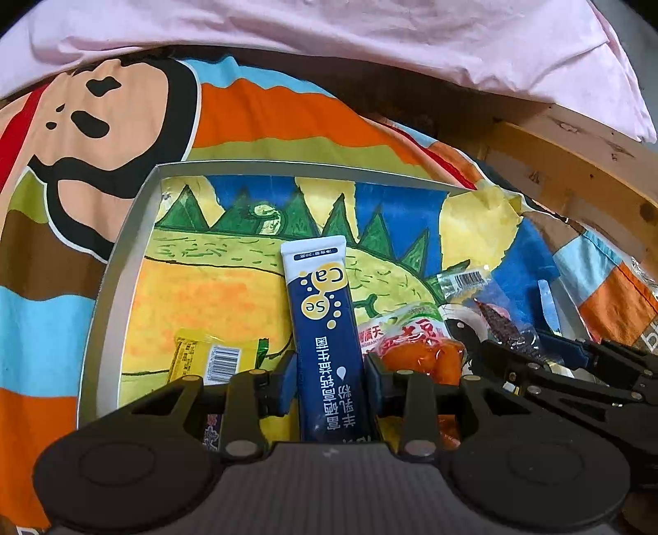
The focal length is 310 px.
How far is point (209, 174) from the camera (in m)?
0.23
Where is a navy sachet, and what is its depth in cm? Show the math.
Position in the image: (327, 329)
Endpoints: (295, 344), (358, 337)
Span in pixels = √((358 - 295)² + (344 - 337)²) = 63 px
Actual span ≈ 3.3 cm
Distance = focal length · actual span / span in pixels = 310 · 3.3 / 63 = 16.2 cm
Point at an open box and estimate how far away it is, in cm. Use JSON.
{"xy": [123, 264], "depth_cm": 16.7}
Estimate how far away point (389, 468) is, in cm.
5.4
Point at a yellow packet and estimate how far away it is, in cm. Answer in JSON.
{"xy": [210, 358], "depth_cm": 15.6}
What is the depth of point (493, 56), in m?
0.31
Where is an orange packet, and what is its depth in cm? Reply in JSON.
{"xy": [415, 350], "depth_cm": 16.9}
